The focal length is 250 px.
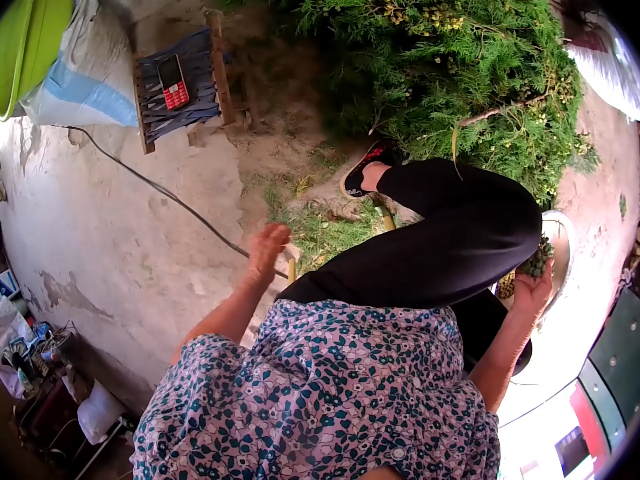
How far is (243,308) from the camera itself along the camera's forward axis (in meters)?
0.380

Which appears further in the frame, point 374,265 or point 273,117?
point 273,117

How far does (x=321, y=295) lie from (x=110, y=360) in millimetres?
1869

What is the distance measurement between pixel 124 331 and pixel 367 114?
150.8 cm

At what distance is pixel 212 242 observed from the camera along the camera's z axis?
2.491 feet

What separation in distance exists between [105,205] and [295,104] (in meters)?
0.874

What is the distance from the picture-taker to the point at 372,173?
52.0 cm

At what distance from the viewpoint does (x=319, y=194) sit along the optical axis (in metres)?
0.688

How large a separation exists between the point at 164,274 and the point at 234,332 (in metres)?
0.651

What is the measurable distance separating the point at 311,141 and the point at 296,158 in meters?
0.067

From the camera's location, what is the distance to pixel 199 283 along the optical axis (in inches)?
32.33

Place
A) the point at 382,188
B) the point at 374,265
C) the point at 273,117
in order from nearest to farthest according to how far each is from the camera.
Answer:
the point at 374,265 → the point at 382,188 → the point at 273,117

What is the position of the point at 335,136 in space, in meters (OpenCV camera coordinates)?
(0.044, -0.282, 0.634)

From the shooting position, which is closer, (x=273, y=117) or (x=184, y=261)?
(x=273, y=117)

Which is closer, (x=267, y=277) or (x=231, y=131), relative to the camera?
(x=267, y=277)

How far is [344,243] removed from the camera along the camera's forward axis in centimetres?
72.5

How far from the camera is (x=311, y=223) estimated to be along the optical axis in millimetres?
717

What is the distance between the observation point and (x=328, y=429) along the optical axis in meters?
0.143

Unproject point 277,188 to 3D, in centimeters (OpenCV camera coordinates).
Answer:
(-12.4, -15.1, 70.2)

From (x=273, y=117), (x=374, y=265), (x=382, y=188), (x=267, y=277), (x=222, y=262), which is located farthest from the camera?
(x=222, y=262)

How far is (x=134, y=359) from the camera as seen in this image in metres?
1.096

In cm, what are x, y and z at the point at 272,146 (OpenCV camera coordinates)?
(-13.6, -27.0, 66.5)

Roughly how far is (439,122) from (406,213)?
285mm
